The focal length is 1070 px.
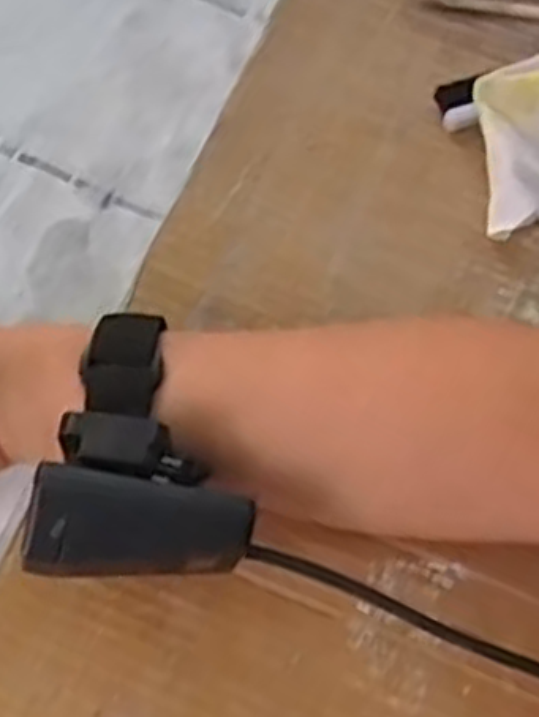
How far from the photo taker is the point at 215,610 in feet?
1.270

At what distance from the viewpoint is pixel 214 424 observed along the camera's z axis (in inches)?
14.20

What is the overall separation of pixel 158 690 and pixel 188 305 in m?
0.147

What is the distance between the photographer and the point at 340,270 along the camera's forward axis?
1.449 feet

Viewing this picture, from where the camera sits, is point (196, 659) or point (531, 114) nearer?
point (196, 659)

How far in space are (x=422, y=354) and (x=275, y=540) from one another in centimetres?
9.5

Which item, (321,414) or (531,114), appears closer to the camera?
(321,414)

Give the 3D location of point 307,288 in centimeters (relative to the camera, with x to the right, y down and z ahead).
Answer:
(1.6, -2.9, 43.5)

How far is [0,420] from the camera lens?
0.370 m

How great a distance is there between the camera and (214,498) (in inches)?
13.40

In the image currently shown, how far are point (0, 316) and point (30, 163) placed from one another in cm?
7.8

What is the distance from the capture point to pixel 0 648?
38.5cm

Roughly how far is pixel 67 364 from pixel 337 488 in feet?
0.333

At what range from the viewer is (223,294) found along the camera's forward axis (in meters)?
0.434

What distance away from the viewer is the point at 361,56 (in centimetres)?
48.3

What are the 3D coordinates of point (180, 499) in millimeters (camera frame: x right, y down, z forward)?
(-28, 44, 339)

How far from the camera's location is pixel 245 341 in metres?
0.368

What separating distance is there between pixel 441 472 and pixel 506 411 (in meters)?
0.030

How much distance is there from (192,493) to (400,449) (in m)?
0.070

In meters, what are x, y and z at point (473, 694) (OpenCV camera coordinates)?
(0.070, 0.115, 0.373)
